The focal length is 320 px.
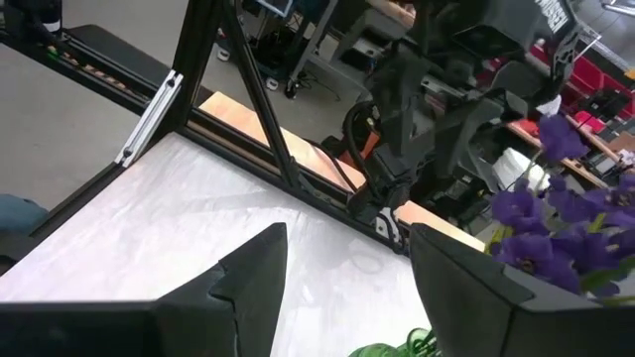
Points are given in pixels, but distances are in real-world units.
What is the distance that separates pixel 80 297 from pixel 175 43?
97.71 inches

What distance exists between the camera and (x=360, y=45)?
264mm

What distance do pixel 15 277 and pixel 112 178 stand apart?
0.151 m

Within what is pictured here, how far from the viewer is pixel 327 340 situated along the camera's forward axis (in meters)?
0.408

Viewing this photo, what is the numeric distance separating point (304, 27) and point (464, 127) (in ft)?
8.147

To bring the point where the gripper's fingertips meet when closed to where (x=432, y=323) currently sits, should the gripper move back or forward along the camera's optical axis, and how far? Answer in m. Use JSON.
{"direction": "back", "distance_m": 0.021}

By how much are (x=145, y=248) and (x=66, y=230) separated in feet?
0.259

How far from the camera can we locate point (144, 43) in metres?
2.170

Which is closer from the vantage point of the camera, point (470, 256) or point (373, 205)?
point (470, 256)

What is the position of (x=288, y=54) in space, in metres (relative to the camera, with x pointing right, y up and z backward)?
(-0.256, 1.037, -2.630)

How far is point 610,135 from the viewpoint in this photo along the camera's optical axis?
137.30 inches

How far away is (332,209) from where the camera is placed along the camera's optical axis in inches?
22.43

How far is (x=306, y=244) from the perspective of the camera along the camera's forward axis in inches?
19.74

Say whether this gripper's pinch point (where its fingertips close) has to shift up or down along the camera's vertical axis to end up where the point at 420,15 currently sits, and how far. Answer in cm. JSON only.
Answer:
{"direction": "up", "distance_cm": 15.6}

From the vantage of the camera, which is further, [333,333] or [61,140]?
[61,140]

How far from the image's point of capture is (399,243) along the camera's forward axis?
0.594m

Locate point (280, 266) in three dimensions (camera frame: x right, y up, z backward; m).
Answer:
(-0.011, -0.025, -0.092)

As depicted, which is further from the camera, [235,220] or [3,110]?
[3,110]

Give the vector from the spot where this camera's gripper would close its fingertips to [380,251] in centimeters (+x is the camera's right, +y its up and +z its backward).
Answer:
(10.0, -11.0, -46.9)

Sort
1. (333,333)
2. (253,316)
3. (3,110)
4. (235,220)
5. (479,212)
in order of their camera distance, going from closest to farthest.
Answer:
(253,316)
(333,333)
(235,220)
(3,110)
(479,212)

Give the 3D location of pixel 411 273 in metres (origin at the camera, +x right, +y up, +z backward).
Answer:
(0.166, -0.169, -0.580)

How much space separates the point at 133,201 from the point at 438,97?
37.5cm

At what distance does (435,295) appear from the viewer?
0.283 feet

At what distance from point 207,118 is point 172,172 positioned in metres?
0.140

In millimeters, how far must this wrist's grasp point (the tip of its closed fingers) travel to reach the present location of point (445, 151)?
196

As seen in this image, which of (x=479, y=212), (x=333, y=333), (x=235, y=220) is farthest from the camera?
(x=479, y=212)

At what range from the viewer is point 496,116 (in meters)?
0.282
